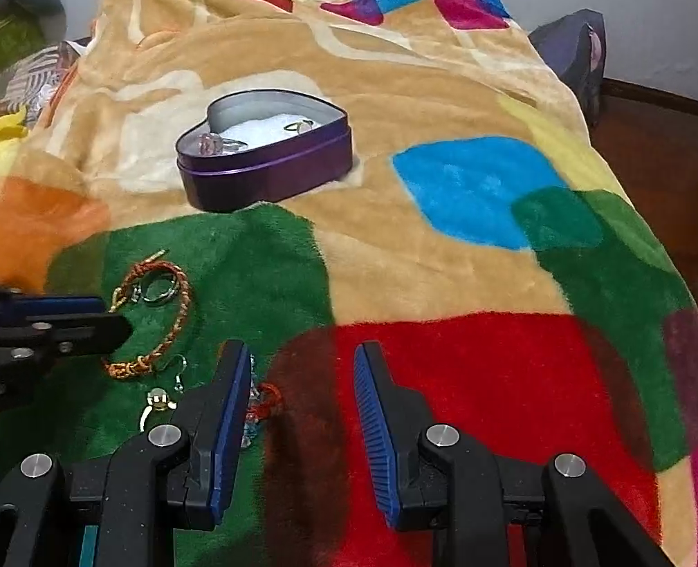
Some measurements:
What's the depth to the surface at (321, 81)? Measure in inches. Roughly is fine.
Around 13 inches.
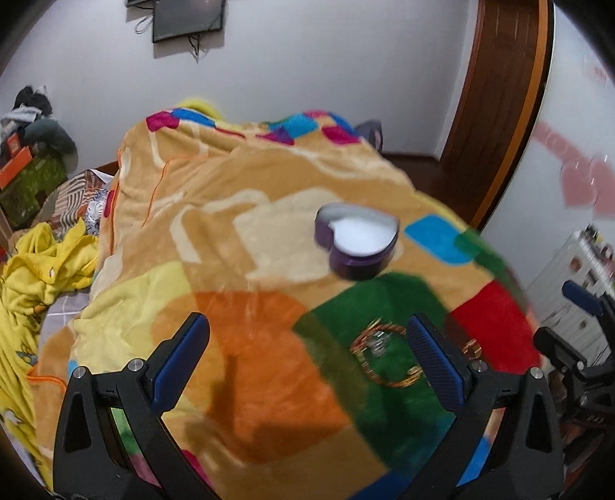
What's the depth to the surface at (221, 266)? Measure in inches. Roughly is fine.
Around 9 inches.
